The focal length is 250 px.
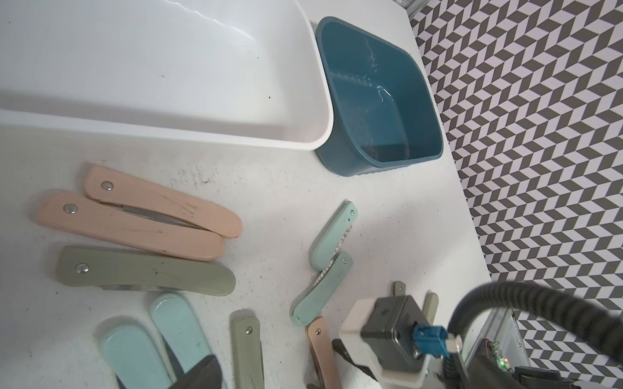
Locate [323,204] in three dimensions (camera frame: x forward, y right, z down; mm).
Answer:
(302, 17, 14)

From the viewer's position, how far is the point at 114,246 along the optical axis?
0.177 m

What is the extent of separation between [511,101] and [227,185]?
66.0 centimetres

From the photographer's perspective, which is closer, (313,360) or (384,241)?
(313,360)

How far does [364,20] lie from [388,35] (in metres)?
0.082

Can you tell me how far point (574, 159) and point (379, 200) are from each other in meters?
0.468

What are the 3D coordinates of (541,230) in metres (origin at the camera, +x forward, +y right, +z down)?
(0.540, 0.544, 0.078)

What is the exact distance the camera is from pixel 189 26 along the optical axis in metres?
0.258

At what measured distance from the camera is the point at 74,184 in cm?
17.7

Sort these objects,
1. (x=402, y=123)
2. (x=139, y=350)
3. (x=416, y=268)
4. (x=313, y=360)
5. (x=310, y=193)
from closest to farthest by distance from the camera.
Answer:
(x=139, y=350)
(x=313, y=360)
(x=310, y=193)
(x=416, y=268)
(x=402, y=123)

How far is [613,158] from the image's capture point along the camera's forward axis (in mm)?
444

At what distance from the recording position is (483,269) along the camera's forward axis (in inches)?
21.84

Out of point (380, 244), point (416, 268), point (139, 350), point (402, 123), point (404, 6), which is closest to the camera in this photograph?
point (139, 350)

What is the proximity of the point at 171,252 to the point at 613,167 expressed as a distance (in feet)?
2.438

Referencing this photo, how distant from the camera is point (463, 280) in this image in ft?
1.558

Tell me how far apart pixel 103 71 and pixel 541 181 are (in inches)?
29.64

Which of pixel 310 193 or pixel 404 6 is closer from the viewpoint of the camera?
pixel 310 193

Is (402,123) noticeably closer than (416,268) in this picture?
No

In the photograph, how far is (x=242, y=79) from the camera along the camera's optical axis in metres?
0.279

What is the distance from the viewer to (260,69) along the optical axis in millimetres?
296

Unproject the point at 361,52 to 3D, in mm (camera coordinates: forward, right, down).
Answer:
(381, 77, -192)

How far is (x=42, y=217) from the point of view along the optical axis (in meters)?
0.161

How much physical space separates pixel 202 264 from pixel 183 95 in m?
0.139
